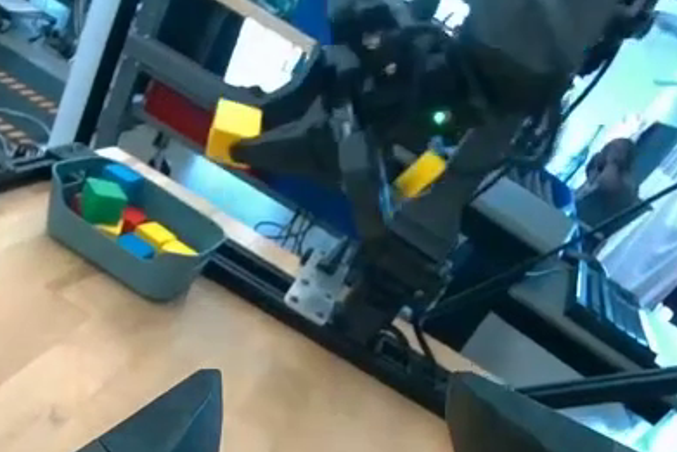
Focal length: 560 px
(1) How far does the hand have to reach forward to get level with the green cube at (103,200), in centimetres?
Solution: 39.3 centimetres
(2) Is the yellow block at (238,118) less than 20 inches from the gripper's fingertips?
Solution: Yes
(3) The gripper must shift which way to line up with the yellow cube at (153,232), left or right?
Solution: Left
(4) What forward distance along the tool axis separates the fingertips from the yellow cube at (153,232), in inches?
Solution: 16.5 inches
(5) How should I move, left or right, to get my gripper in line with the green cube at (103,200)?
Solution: Left
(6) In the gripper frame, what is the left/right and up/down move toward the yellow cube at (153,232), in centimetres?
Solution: 13.3 centimetres left, then 5.8 centimetres down
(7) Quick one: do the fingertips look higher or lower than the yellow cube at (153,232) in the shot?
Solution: Lower
